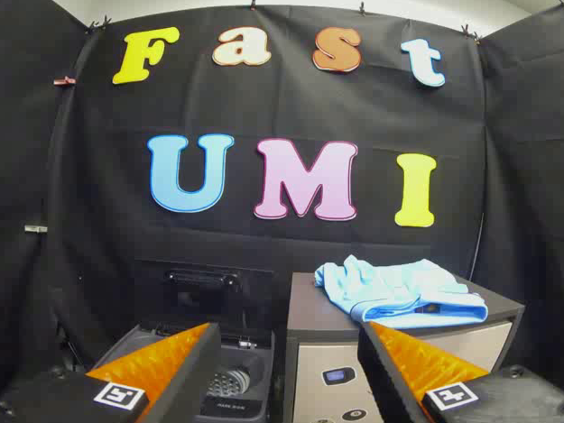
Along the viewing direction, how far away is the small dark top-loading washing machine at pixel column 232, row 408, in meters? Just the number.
0.421
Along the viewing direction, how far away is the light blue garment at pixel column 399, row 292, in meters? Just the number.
0.421
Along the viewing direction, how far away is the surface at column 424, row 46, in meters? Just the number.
0.980
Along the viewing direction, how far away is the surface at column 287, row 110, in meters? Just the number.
1.006
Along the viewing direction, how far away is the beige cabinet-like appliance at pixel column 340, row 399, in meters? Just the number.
0.372
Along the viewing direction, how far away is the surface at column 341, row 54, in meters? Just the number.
1.004
